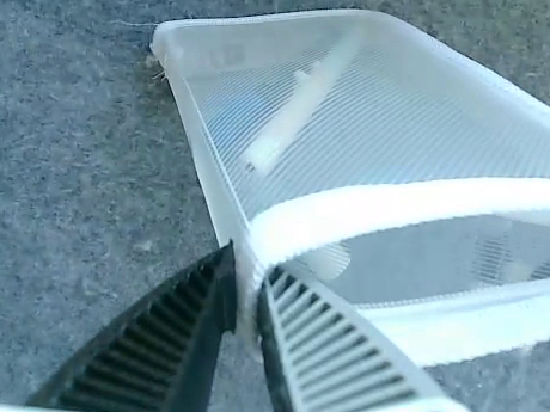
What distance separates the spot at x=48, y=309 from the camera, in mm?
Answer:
about 284 mm
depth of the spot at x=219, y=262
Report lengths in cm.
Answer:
about 13.1 cm
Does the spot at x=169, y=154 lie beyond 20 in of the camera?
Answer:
no
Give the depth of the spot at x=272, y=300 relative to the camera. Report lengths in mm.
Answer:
about 115 mm
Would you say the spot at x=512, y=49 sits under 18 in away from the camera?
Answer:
yes
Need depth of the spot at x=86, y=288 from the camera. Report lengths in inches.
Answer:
about 11.3 in
